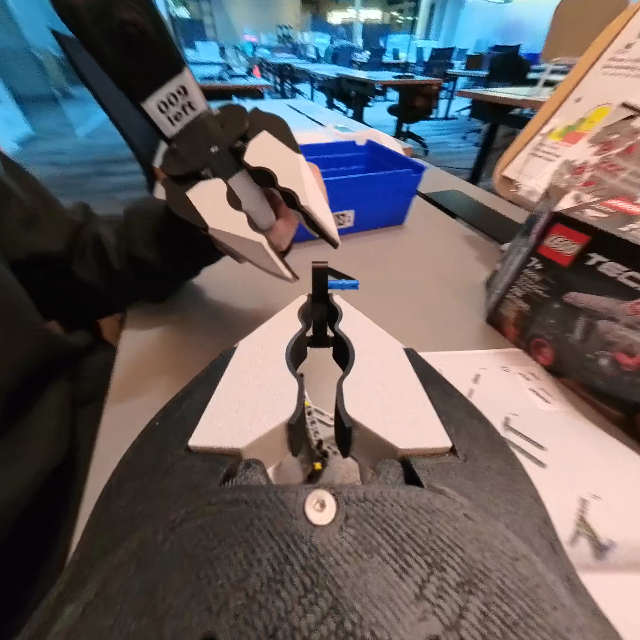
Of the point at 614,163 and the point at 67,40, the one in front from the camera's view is the point at 614,163.
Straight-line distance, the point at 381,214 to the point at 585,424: 39.6 centimeters.
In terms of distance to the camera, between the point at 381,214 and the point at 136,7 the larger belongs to the point at 381,214.
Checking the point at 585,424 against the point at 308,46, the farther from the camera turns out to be the point at 308,46.
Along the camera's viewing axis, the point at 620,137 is 30.2 centimeters out.
